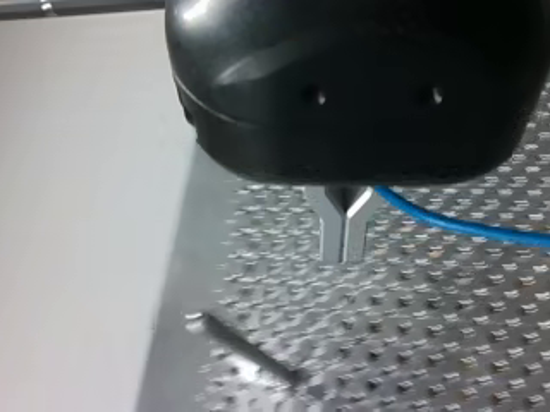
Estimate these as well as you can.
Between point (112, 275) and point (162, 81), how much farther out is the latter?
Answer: 10.3 centimetres
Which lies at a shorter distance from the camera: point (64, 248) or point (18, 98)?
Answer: point (64, 248)
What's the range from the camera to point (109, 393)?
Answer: 39.8 centimetres
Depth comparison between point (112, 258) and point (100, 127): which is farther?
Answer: point (100, 127)
